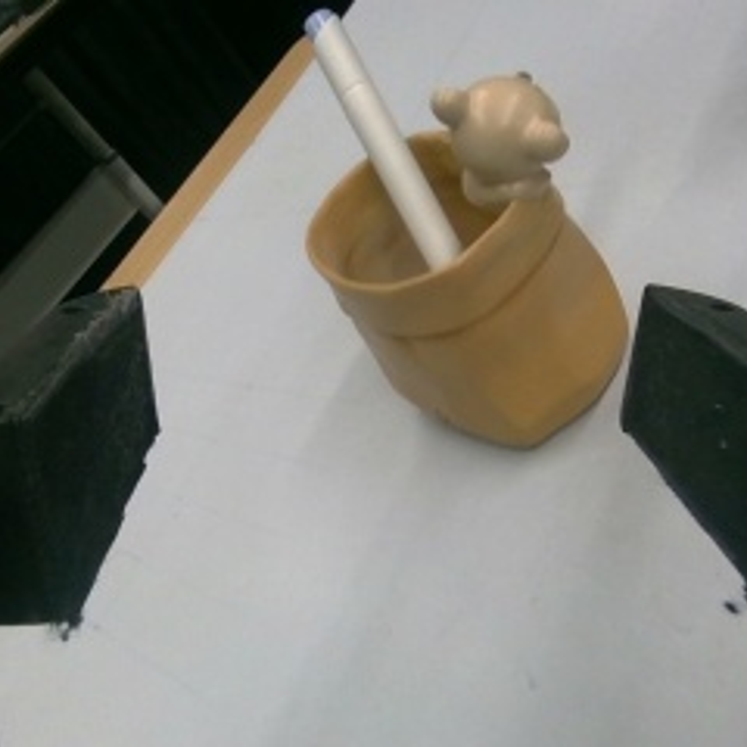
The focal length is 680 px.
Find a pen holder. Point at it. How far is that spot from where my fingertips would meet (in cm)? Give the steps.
Where the fingertips would meet: at (385, 345), depth ≈ 10.8 cm
Pen holder: at (493, 334), depth ≈ 18.4 cm
Forward = object depth - fingertip depth = 18.4 - 10.8 = 7.6 cm
Right of the fingertips ≈ 3.3 cm
Down from the fingertips ≈ -0.6 cm
Straight-line distance = √(forward² + right² + down²) = √(7.6² + 3.3² + (-0.6)²) = 8.3 cm
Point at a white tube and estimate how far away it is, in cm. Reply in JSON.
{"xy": [334, 51], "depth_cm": 21.5}
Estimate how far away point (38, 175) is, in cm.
164.0
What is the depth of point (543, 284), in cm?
18.6
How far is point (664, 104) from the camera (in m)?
0.29
